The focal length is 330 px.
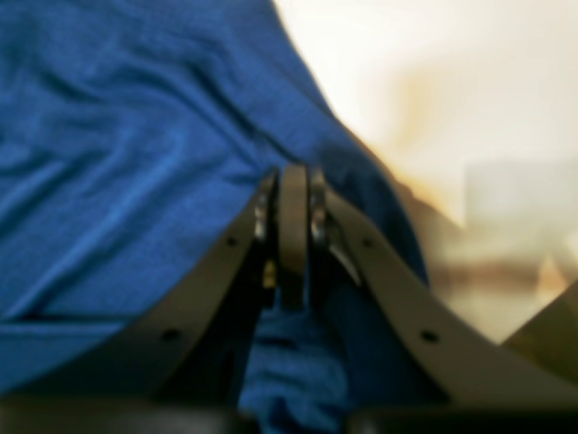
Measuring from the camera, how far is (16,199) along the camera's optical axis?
7.29 inches

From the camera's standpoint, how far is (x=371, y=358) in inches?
2.87

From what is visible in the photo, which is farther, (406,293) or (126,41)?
(126,41)

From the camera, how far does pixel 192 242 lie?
6.81 inches

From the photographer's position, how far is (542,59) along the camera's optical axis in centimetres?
13.8

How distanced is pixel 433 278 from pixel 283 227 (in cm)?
10.7

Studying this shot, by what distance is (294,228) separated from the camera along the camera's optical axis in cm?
9.3

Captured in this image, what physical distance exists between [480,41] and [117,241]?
20.2 cm

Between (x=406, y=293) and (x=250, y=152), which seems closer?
(x=406, y=293)

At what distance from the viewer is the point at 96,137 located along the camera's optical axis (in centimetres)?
17.8

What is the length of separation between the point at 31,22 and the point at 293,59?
0.476ft

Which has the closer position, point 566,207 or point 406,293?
point 406,293

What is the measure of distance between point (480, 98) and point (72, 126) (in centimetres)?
20.5

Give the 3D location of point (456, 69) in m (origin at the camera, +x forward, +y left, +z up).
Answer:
(0.147, -0.076, 0.067)

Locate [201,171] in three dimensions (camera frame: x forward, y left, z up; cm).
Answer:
(16.9, 4.4, 2.3)

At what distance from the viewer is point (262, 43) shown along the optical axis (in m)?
0.163

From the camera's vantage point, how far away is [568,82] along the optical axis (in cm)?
13.6

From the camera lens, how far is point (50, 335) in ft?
0.614

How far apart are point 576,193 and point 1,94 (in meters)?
0.296

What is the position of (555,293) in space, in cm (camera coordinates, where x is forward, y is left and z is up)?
(15.1, -12.6, -3.6)

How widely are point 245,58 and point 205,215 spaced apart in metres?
0.079
